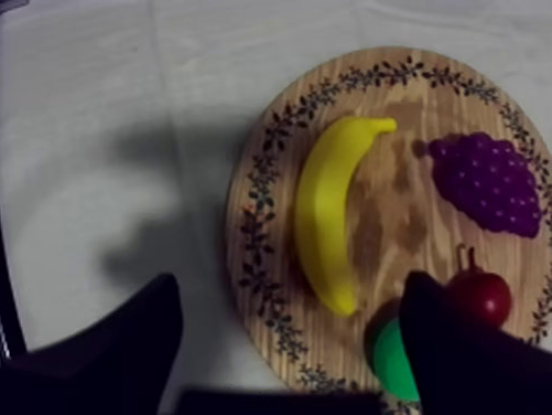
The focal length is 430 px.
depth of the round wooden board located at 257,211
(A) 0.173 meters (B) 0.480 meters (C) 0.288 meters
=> (C)
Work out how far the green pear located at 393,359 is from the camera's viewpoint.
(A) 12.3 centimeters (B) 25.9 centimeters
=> (B)
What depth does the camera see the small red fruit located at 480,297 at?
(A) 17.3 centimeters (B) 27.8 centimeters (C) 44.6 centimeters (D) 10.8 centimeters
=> (B)
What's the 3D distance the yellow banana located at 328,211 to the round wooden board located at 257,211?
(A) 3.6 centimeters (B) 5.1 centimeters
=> (B)
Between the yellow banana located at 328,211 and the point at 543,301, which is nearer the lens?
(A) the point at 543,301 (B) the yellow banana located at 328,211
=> (B)
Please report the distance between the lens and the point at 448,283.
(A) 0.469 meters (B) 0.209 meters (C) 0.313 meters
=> (C)
